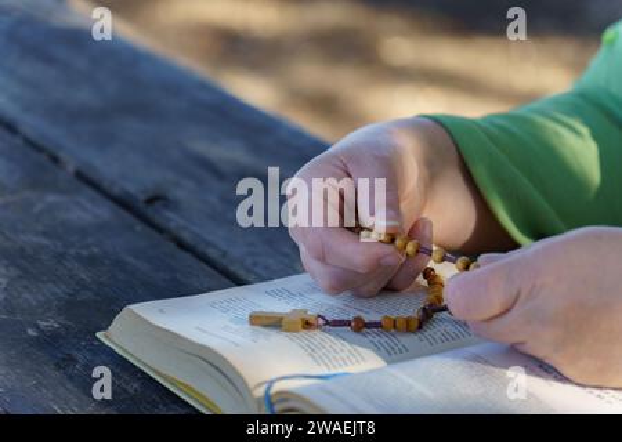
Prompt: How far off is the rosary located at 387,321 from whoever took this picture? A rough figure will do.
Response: Approximately 39 inches

